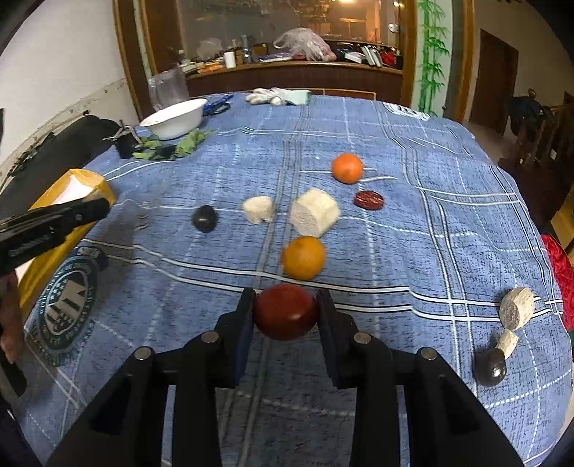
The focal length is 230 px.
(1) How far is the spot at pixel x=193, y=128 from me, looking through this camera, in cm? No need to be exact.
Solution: From the look of it, the spot at pixel x=193, y=128 is 40 cm from the camera.
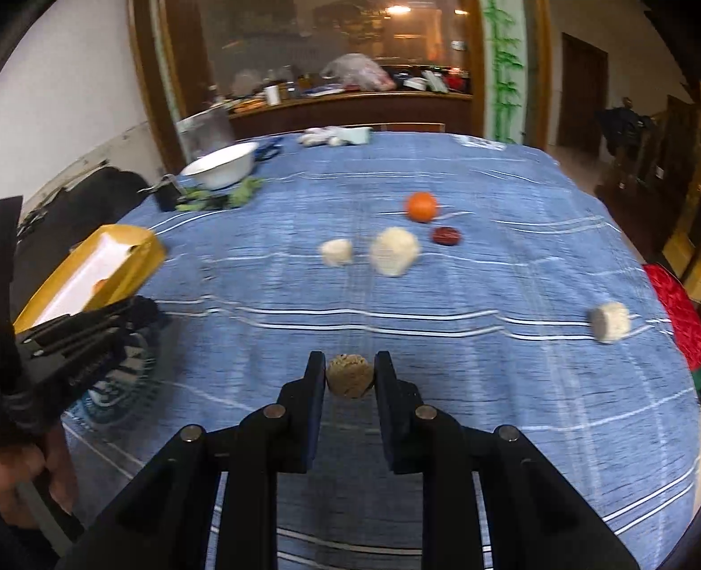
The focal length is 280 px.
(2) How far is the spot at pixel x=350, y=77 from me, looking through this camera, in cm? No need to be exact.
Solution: From the look of it, the spot at pixel x=350, y=77 is 78 cm from the camera.
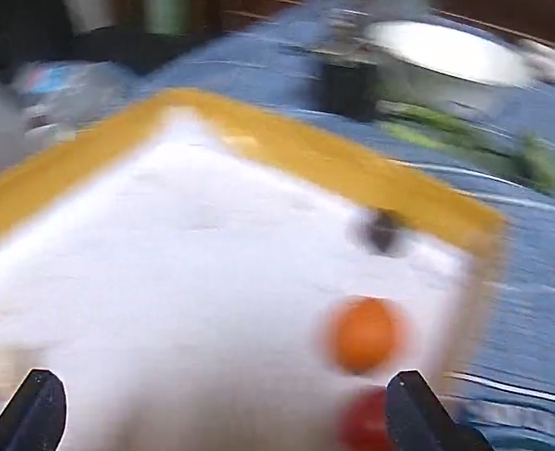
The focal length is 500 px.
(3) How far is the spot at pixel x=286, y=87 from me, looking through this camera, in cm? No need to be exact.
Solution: From the look of it, the spot at pixel x=286, y=87 is 43 cm from the camera.
